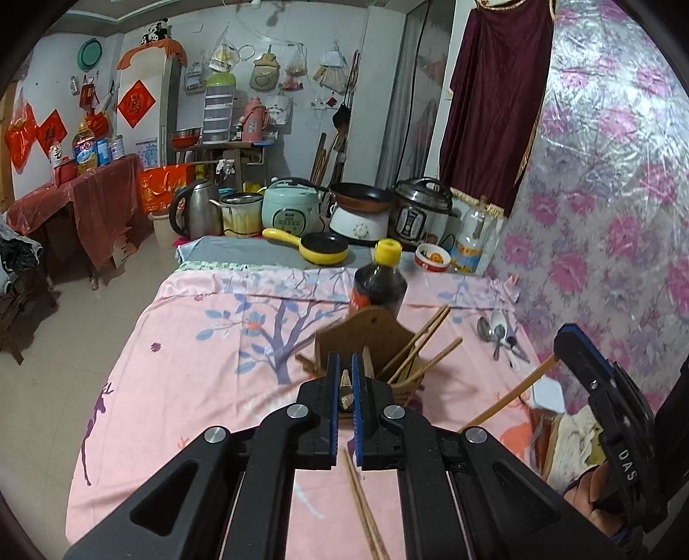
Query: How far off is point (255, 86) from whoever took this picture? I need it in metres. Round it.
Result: 1.65 metres.
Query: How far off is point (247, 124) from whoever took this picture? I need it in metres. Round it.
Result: 1.63 metres.
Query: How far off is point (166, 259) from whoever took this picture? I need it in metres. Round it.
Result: 1.61 metres.
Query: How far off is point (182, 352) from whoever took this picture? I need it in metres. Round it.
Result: 0.44 metres.
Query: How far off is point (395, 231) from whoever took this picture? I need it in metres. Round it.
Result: 1.00 metres.
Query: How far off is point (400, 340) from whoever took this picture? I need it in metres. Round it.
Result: 0.37 metres.
